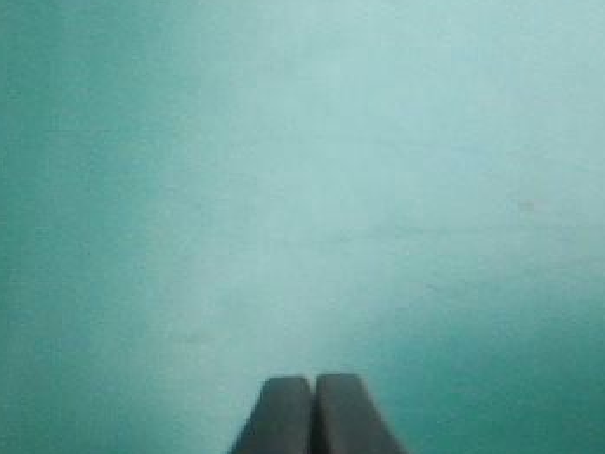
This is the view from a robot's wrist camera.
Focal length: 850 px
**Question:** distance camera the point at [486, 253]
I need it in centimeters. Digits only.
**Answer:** 26.9

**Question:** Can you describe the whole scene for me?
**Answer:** A smooth blue-green surface fills the view, lighter in the middle and darker toward the left and lower right, with a few faint lines and marks. Two dark gripper fingers poke in from the bottom edge. The picture is a little blurry and grainy, and no separate objects stand out.

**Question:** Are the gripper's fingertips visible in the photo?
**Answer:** Yes, two dark fingertips are visible.

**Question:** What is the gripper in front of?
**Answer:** A plain teal surface

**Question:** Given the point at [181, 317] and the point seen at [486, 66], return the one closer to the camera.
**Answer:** point at [181, 317]

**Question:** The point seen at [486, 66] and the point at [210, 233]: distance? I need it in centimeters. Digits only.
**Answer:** 10.9

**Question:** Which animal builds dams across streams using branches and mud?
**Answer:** The beaver

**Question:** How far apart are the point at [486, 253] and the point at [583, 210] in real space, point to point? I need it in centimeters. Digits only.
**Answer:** 3.9

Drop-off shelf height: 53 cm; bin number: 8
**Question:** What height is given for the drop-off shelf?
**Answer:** 53 cm

